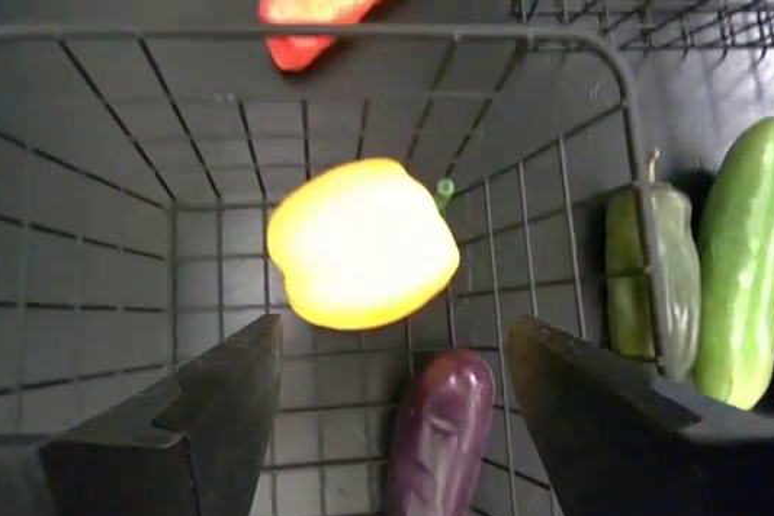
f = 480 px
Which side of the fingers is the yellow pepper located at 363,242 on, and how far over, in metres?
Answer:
Left 0.010m.
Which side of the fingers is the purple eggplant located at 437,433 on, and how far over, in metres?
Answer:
Right 0.024m.
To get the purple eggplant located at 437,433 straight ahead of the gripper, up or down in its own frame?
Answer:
Down.
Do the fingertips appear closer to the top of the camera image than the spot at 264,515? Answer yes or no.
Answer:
Yes.
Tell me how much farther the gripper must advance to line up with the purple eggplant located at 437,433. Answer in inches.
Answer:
3.2in.
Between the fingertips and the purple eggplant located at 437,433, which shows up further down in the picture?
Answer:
The purple eggplant located at 437,433.
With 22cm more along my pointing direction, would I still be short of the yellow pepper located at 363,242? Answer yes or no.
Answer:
No.
